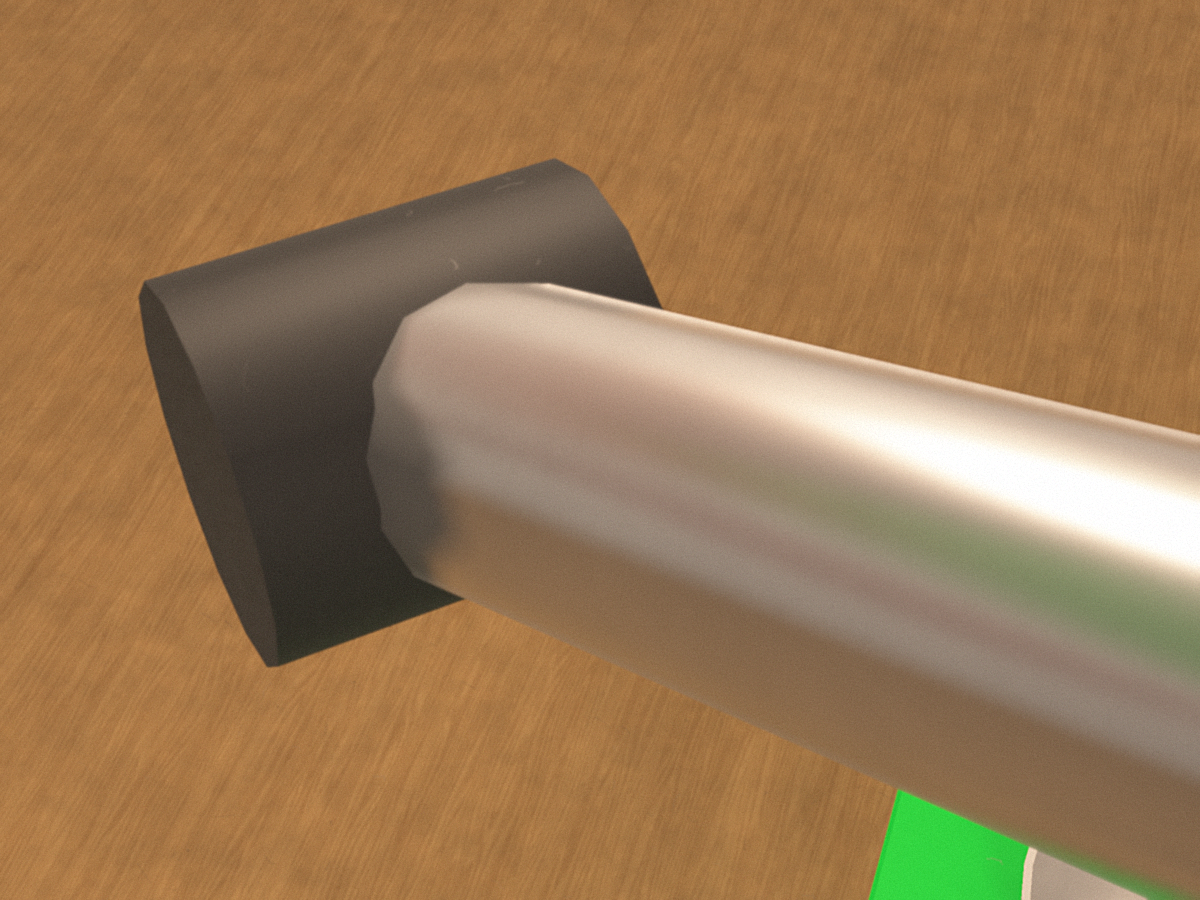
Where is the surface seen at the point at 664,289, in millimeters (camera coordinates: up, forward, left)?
(168, 2205, -68)

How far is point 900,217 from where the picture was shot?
89.91 inches

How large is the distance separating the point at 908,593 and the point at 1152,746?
1.72 inches

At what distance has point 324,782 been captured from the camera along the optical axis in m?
1.787

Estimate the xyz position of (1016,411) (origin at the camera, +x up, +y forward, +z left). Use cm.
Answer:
(0.6, 30.4, -6.0)

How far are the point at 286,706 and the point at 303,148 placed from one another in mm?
768

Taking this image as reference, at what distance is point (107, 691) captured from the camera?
6.072 feet

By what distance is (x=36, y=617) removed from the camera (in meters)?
1.907

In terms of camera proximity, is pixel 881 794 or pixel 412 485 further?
pixel 881 794

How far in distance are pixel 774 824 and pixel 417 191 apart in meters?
0.883

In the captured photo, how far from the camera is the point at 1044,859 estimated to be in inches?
30.57

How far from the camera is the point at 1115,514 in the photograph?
0.272m

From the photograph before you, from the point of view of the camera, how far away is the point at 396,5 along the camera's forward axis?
2.545m

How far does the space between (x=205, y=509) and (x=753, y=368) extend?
0.151 m

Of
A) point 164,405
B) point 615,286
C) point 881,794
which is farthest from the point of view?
point 881,794

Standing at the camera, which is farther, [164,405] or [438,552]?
[164,405]

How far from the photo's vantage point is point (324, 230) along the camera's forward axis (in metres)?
0.421

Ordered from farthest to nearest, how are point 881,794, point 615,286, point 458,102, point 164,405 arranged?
point 458,102, point 881,794, point 164,405, point 615,286

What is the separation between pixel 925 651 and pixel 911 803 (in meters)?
0.586

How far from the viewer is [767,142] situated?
2370 mm

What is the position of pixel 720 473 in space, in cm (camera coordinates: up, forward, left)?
(-0.4, 32.1, -1.8)

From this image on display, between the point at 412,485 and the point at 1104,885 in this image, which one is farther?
the point at 1104,885

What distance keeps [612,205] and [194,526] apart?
609mm
